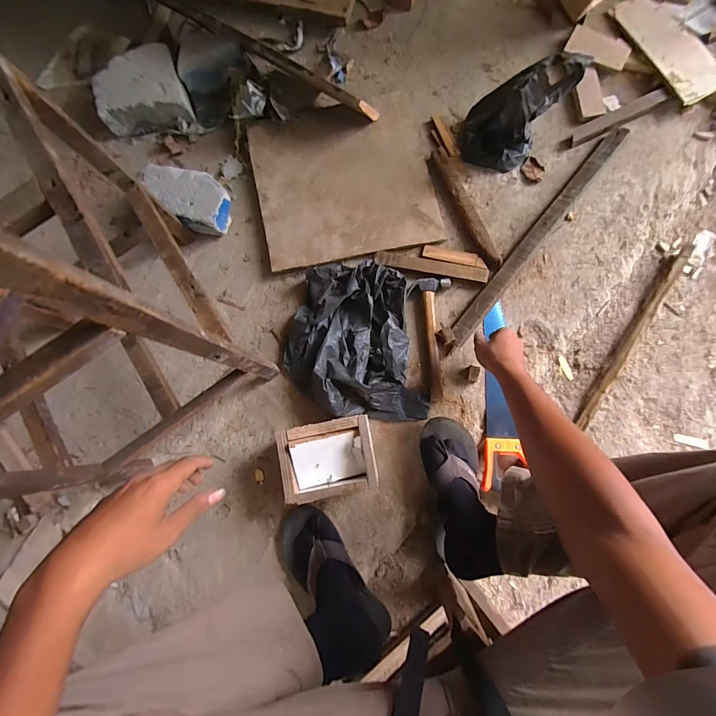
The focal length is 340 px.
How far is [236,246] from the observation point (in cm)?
77.6

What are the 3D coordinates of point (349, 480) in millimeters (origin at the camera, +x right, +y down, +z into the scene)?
(-15, 212, 597)

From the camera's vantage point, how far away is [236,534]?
0.672 m

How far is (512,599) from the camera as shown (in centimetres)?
65.9

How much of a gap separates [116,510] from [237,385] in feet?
1.412

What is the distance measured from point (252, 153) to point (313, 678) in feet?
3.122

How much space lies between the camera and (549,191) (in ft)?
2.422

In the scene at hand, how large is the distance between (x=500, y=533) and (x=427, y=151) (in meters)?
0.762

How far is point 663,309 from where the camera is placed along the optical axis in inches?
28.23

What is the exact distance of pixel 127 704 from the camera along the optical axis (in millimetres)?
315

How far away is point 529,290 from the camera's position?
710mm

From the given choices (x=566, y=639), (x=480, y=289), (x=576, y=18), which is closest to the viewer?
(x=566, y=639)

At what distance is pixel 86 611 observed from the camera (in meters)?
0.253

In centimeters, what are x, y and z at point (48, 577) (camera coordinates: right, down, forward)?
(-22.3, 15.8, 24.8)

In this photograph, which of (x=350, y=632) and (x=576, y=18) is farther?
(x=576, y=18)

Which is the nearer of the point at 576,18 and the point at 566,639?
the point at 566,639

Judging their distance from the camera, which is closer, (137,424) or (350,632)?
(350,632)

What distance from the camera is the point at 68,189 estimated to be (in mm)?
343

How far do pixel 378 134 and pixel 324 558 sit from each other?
87.4 centimetres

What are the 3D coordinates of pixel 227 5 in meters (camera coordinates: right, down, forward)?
(-0.325, -0.875, 0.855)

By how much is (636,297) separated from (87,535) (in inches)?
37.64

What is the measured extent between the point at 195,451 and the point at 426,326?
541mm

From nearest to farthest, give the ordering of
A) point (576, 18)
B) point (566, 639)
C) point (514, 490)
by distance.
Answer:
point (566, 639) → point (514, 490) → point (576, 18)
